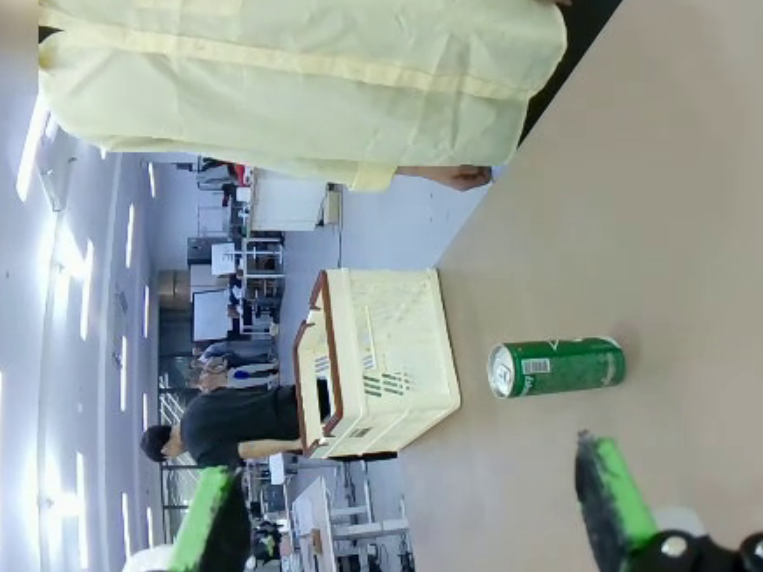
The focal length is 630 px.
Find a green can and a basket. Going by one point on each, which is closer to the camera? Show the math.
Green can: at (552, 366), depth ≈ 57.3 cm
Basket: at (373, 355), depth ≈ 98.3 cm
Depths: 57.3 < 98.3
Answer: green can
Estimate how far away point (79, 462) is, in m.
4.149
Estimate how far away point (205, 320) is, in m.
5.149
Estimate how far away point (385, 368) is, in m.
0.983
